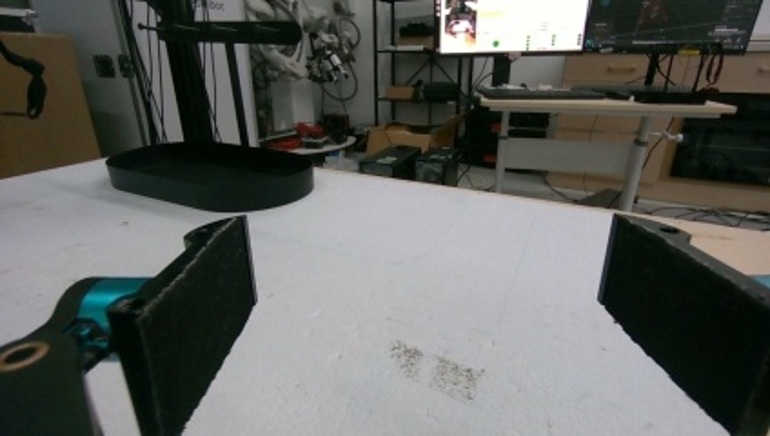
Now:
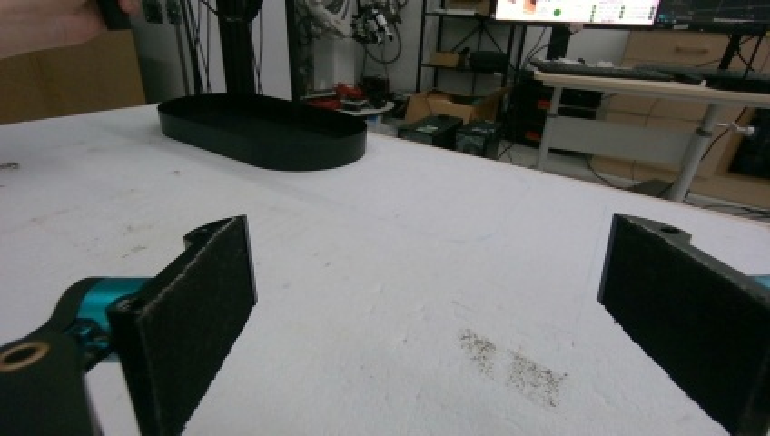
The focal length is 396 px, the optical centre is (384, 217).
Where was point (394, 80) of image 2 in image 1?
[354, 116]
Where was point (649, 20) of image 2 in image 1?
[578, 46]
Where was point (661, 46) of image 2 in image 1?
[595, 67]
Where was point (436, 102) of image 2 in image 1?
[395, 134]
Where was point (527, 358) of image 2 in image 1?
[451, 360]
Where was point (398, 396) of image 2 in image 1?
[330, 407]
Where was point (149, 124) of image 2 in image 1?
[98, 178]
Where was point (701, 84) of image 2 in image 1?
[630, 99]
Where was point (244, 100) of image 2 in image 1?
[192, 148]
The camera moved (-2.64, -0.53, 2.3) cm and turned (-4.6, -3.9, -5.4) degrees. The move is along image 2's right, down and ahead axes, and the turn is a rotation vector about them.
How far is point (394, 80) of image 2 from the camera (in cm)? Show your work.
In image 1: (354, 116)
Lens distortion: small
With the camera's turn undone = (354, 116) rotated by (4.6, 3.9, 5.4) degrees = (392, 80)
Shift in x = 392 − 394 = -2 px, too small to triangulate
Depth ≈ 343.3 cm
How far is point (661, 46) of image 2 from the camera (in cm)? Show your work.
In image 1: (595, 67)
Lens distortion: small
With the camera's turn undone = (595, 67) rotated by (4.6, 3.9, 5.4) degrees = (655, 46)
Shift in x = 655 − 661 = -6 px, too small to triangulate
Depth ≈ 200.7 cm
